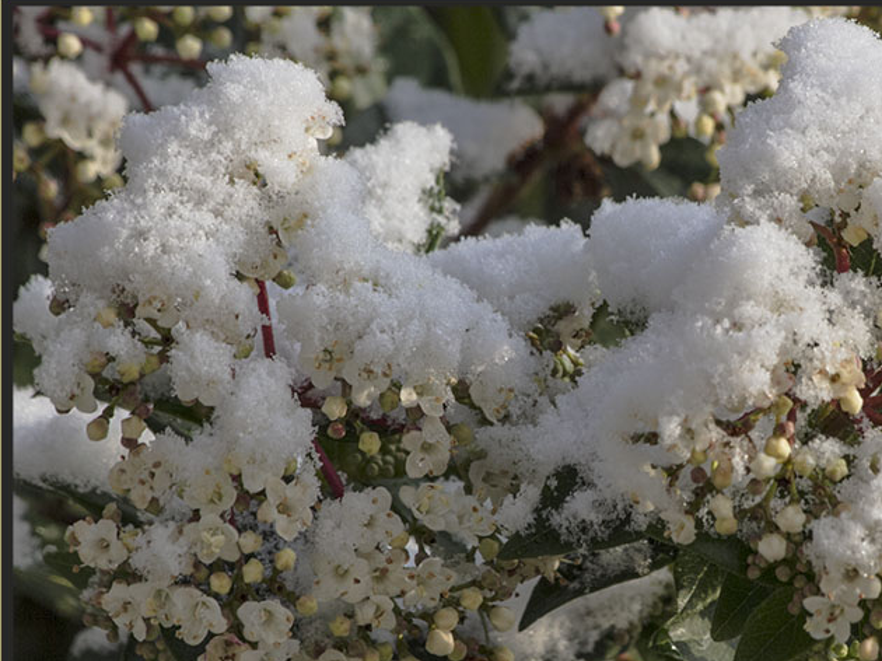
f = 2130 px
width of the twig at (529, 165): 4 millimetres
